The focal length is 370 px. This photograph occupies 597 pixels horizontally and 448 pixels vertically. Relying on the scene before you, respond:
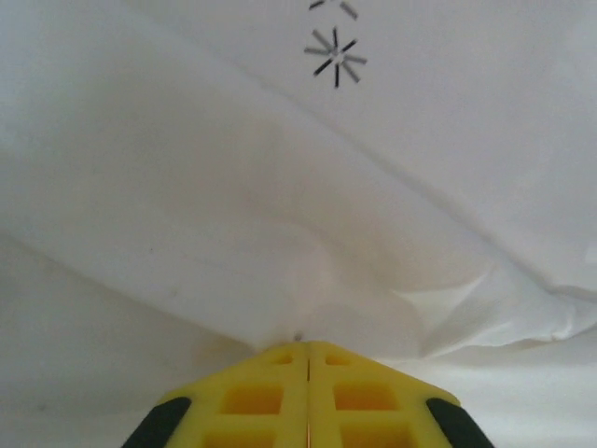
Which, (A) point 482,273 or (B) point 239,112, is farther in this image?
(A) point 482,273

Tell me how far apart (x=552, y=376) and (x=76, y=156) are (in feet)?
0.543

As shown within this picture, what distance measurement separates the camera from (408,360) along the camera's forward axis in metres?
0.115

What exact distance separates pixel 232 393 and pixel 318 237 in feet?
0.167

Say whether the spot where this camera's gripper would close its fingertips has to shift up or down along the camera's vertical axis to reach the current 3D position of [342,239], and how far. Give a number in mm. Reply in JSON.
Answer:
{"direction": "up", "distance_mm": 31}

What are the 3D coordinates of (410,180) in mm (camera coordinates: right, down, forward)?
(33, -14, 113)

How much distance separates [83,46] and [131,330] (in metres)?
0.073

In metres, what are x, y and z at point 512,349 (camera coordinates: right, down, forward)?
(0.072, 0.043, 0.124)

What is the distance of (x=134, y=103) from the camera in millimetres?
92

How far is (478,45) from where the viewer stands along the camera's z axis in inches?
4.47

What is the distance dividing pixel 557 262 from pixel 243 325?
11.3cm

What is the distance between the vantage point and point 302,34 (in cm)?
10.0

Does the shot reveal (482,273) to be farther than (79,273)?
Yes

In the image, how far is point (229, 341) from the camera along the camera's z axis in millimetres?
104

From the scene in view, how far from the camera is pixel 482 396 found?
0.406 ft

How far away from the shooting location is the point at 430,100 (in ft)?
0.367

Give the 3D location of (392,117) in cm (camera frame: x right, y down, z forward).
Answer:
(2.7, -3.2, 10.9)

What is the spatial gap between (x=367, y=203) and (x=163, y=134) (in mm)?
60

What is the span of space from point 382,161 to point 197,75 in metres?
0.058

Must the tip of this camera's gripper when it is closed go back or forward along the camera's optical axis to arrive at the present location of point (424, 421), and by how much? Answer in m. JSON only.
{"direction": "back", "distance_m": 0.036}

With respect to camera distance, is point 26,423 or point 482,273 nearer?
point 26,423

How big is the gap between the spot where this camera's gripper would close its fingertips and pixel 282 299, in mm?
20

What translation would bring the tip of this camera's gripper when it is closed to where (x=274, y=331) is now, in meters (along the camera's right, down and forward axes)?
(-0.010, -0.004, 0.013)

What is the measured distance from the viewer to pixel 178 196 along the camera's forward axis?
0.320 ft

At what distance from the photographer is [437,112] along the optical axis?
11.3cm
